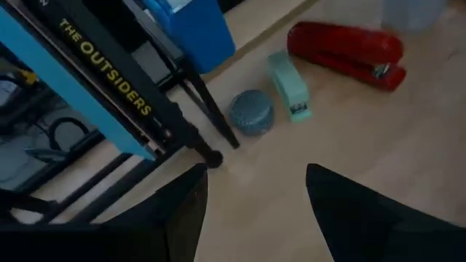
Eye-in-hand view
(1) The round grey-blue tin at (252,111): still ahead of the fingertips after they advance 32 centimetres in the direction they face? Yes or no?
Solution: No.
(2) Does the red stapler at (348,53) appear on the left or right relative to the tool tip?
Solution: From what I can see, right.
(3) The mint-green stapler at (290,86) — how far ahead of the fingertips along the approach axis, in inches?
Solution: 8.8 inches forward.
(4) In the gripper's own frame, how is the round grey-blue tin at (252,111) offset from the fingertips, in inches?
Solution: You'd move 0.5 inches right, 1.1 inches down and 8.7 inches forward.
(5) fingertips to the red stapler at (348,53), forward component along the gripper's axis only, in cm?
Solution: Approximately 25.5 centimetres.
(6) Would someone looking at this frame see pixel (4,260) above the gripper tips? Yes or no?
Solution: No.
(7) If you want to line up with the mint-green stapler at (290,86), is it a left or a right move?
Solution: I'm going with right.
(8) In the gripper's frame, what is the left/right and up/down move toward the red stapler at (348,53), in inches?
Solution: Aligning the claw with the red stapler at (348,53) in the gripper's own frame takes 5.9 inches right and 1.9 inches up.
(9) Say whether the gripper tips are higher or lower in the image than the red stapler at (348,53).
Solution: In the image, the gripper tips appear lower than the red stapler at (348,53).
